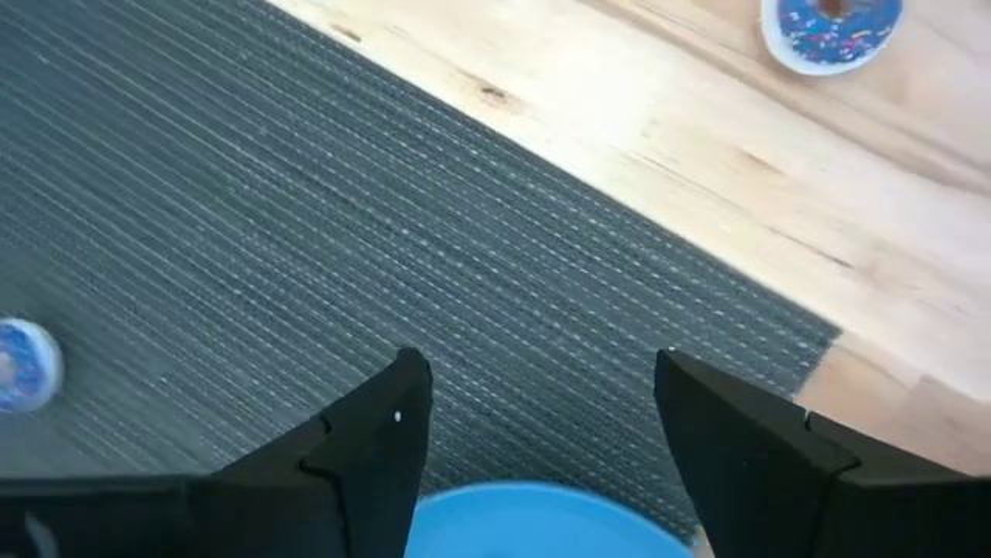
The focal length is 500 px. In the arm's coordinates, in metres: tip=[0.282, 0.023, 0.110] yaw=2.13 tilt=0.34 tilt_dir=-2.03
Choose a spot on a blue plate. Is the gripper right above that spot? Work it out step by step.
Blue plate: at (500, 520)
Going straight down, the gripper lands at: (571, 304)
Offset right in the picture ≈ -0.030 m
Offset up in the picture ≈ -0.099 m
Picture right, in the arm's axes = (cos(yaw), sin(yaw)) = (cos(2.13), sin(2.13)) = (-0.531, 0.848)
Picture up, in the arm's axes = (-sin(yaw), cos(yaw)) = (-0.848, -0.531)
Move = offset right * picture right + offset up * picture up = -0.030 * (-0.531, 0.848) + (-0.099) * (-0.848, -0.531) = (0.100, 0.027) m
Goal = tip + move = (0.282, 0.023) + (0.100, 0.027) = (0.382, 0.050) m
Distance to move = sqrt(0.100^2 + 0.027^2) = 0.104 m
Lined up (within 0.02 m)? 0.104 >= 0.02, so no
